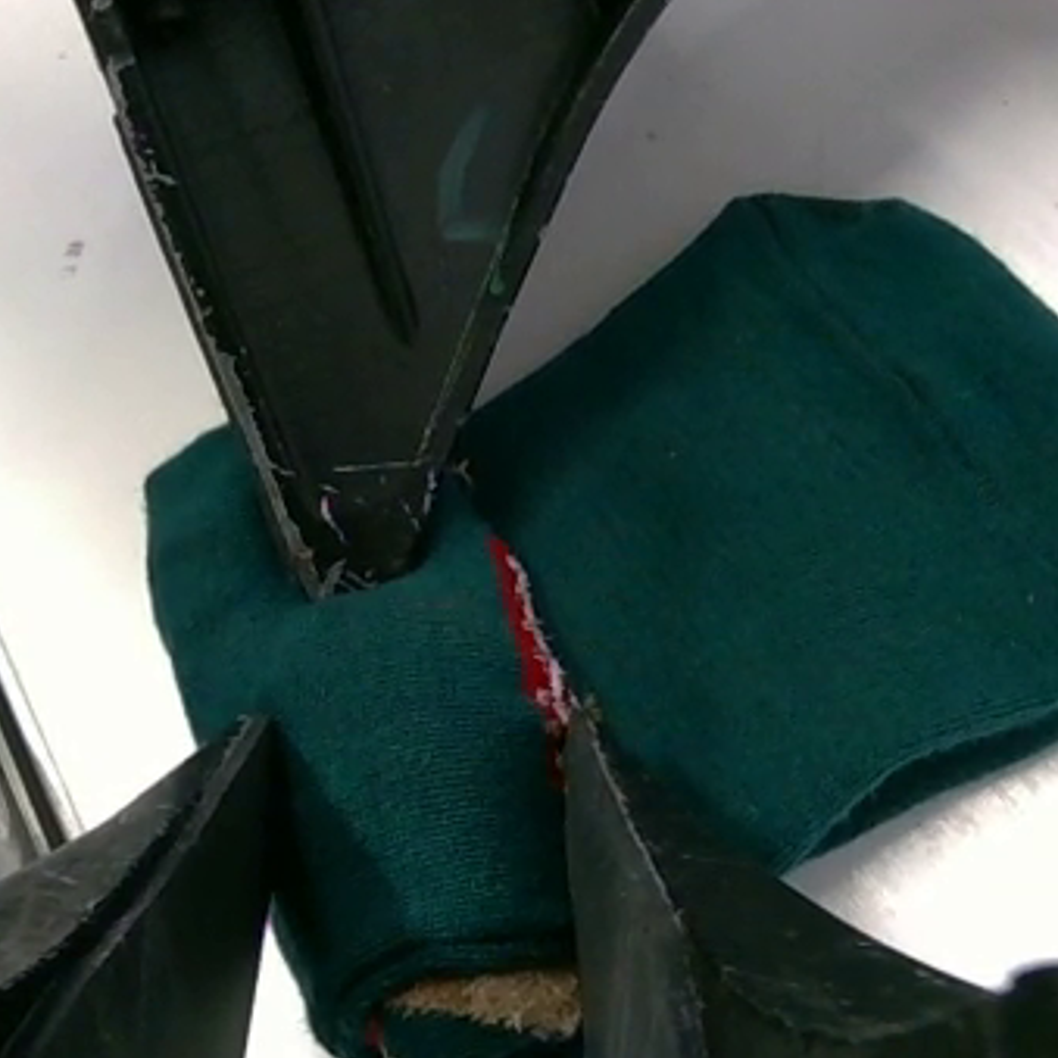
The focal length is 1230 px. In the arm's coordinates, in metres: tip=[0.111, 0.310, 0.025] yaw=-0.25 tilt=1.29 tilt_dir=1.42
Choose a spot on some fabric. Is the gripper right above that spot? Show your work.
Fabric: at (831, 513)
Going straight down, the gripper lands at: (415, 754)
Gap right in the picture: about 0.052 m
Gap up in the picture: about 0.032 m
Picture right, in the arm's axes = (cos(yaw), sin(yaw)) = (cos(-0.25), sin(-0.25)) = (0.969, -0.247)
Picture up, in the arm's axes = (-sin(yaw), cos(yaw)) = (0.247, 0.969)
Move = gap right * picture right + gap up * picture up = 0.052 * (0.969, -0.247) + 0.032 * (0.247, 0.969) = (0.058, 0.018) m
New position = tip + move = (0.111, 0.310) + (0.058, 0.018) = (0.169, 0.328) m
Length of the move = sqrt(0.058^2 + 0.018^2) = 0.061 m
Lined up (within 0.02 m)? 0.061 >= 0.02, so no
